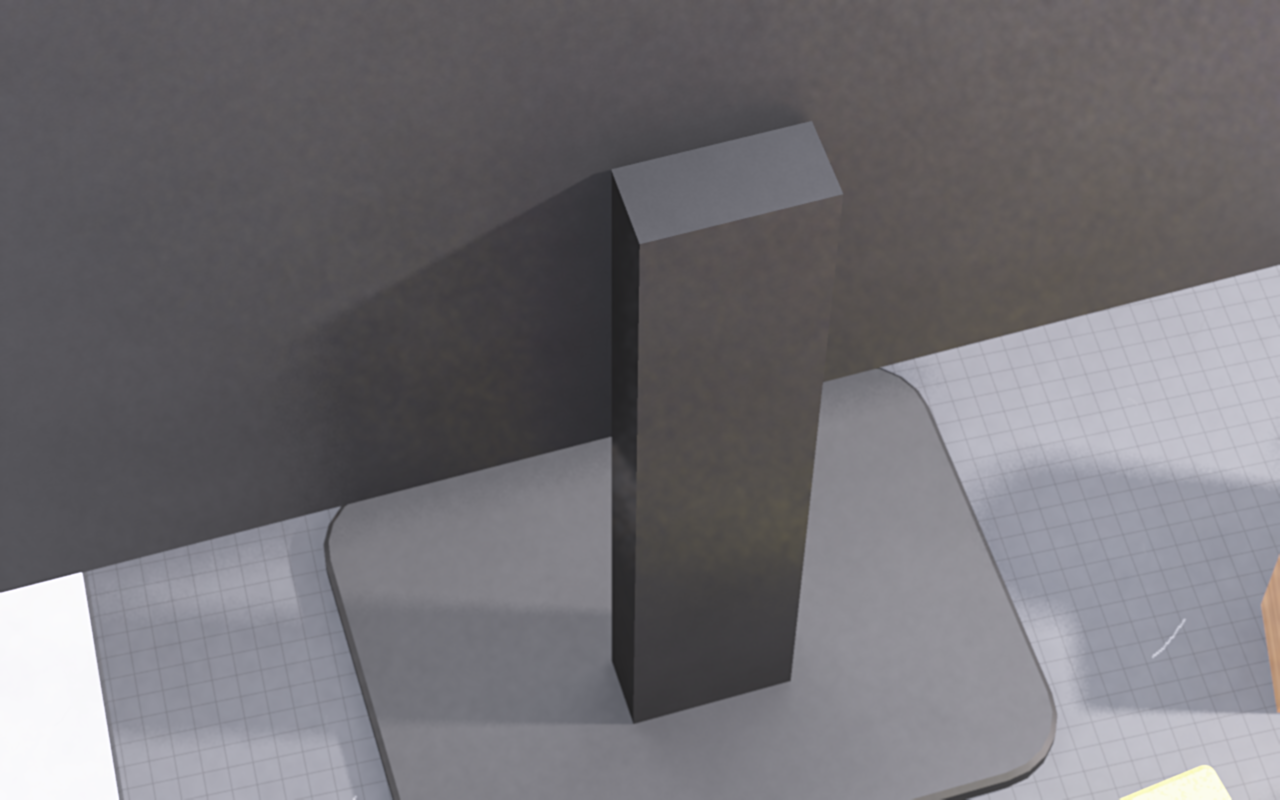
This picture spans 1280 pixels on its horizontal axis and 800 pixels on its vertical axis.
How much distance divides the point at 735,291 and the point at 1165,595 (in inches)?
11.71

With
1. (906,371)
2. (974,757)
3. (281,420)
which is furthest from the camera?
(906,371)

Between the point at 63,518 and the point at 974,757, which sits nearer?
the point at 63,518

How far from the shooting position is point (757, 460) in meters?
0.874

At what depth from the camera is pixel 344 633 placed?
40.06 inches

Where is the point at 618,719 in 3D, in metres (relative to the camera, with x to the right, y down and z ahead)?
(-0.007, 0.106, 0.993)

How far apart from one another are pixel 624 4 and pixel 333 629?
14.03 inches

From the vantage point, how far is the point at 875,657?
1.006 metres

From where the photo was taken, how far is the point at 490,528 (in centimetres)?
103.2

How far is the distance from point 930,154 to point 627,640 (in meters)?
0.216

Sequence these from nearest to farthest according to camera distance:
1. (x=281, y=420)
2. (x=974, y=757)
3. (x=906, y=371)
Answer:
(x=281, y=420) < (x=974, y=757) < (x=906, y=371)

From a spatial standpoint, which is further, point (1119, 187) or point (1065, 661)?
point (1065, 661)

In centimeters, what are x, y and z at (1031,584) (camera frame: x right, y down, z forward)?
(13.5, 6.4, 103.3)

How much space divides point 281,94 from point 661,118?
0.346 feet

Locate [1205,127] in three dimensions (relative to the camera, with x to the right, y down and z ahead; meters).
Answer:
(0.160, -0.077, 0.850)

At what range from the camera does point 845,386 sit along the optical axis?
3.494ft

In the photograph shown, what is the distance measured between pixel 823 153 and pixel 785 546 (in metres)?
0.178

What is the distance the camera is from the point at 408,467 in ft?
2.854

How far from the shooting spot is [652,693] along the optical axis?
977 mm

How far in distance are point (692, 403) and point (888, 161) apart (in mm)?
87

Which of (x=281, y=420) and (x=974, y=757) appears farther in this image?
(x=974, y=757)

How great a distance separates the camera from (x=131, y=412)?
0.805 meters

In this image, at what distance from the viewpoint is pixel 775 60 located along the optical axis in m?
0.764
